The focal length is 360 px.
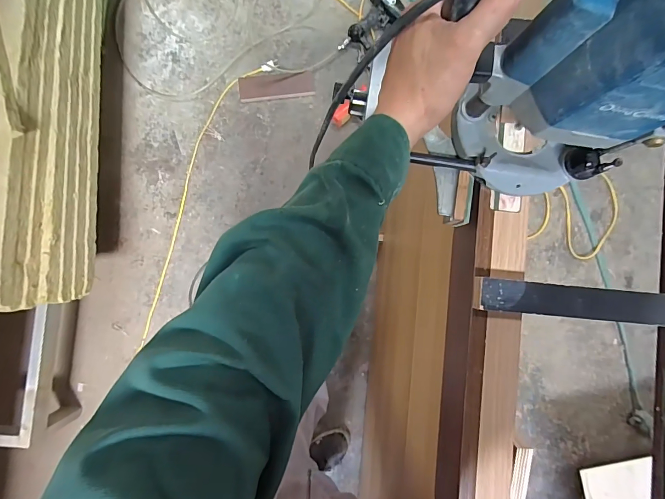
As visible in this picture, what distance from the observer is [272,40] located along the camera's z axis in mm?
1212

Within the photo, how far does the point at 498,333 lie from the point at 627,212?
3.713 feet

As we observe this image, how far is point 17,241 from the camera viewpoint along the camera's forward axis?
80.6cm

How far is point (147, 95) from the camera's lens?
47.35 inches

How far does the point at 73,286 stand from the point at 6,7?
0.633m

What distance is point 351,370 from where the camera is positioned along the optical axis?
1199 millimetres

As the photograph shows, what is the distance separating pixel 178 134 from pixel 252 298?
3.850 ft

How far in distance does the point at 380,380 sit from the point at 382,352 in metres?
0.073

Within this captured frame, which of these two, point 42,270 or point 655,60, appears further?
point 42,270

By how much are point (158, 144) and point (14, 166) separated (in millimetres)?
458

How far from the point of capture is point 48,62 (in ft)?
2.799

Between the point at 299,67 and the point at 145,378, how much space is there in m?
1.193

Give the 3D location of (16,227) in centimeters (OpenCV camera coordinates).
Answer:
(-70.2, -4.8, 80.4)

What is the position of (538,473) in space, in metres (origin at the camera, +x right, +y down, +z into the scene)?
(0.676, 0.734, 1.187)

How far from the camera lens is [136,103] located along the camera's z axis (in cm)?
119.8

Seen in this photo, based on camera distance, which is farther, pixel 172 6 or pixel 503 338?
pixel 172 6

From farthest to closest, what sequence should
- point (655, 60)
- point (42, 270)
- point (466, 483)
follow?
point (42, 270) → point (466, 483) → point (655, 60)

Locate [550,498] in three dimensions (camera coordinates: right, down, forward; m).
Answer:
(0.712, 0.812, 1.181)

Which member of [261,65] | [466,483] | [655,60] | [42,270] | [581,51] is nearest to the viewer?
[655,60]

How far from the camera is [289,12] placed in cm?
122.6

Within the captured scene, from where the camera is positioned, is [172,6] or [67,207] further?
[172,6]

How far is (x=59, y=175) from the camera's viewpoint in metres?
0.886

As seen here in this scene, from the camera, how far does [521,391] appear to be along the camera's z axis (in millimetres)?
1224
